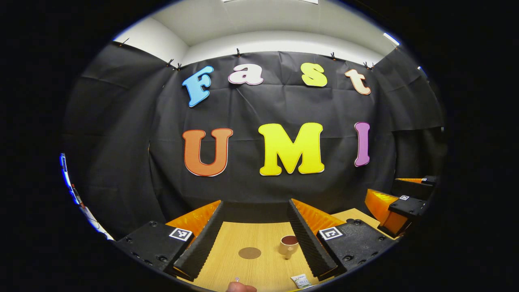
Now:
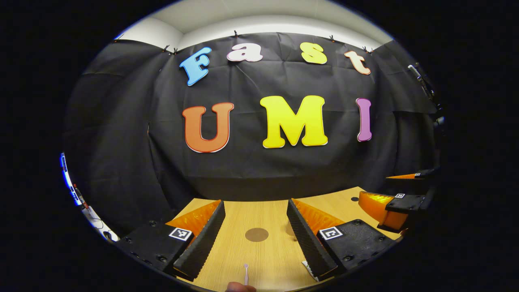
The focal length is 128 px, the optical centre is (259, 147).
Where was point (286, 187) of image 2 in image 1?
[281, 212]
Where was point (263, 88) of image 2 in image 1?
[262, 114]
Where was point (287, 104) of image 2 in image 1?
[285, 132]
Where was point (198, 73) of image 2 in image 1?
[199, 94]
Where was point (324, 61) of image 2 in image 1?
[324, 83]
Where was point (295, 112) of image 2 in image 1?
[292, 141]
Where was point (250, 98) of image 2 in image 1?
[249, 124]
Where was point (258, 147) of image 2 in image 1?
[255, 174]
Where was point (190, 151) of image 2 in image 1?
[189, 173]
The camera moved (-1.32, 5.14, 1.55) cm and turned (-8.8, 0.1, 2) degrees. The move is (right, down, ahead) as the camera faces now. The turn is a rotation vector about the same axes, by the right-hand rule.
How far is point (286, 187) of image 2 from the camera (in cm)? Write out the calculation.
Match in image 1: (281, 212)
Lens distortion: too large to triangulate
Depth ≈ 61.8 cm
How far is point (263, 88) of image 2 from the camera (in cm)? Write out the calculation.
Match in image 1: (262, 114)
Lens distortion: too large to triangulate
Depth ≈ 57.5 cm
